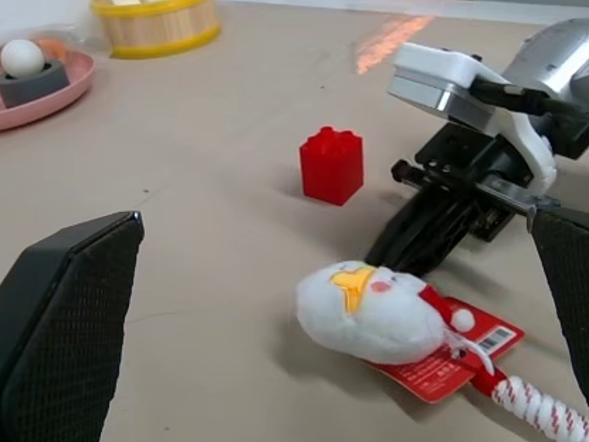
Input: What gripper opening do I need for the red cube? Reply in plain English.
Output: 4.3 cm or so.
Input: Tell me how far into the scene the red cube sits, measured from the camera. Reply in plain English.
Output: Somewhere near 35.6 cm.
